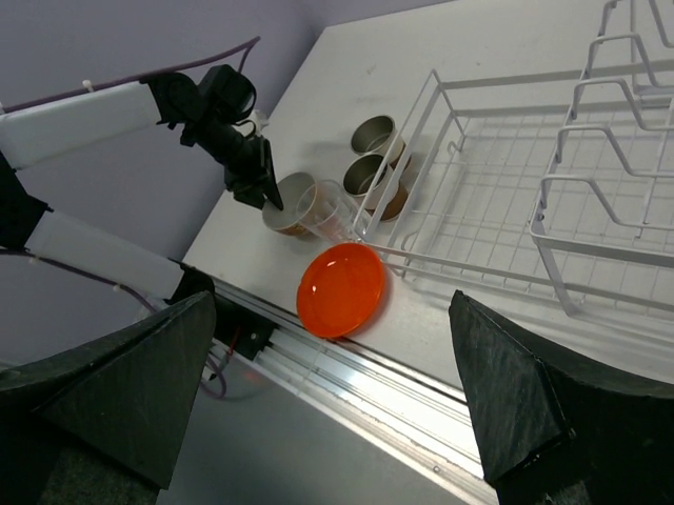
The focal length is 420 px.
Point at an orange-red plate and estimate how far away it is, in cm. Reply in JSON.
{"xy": [340, 289], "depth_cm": 63.0}
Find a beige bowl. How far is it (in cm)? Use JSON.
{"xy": [284, 221], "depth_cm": 72.1}
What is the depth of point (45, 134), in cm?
45.4
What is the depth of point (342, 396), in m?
0.551
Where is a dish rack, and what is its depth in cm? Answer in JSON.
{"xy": [543, 200], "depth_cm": 27.3}
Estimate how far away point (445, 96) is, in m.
0.581
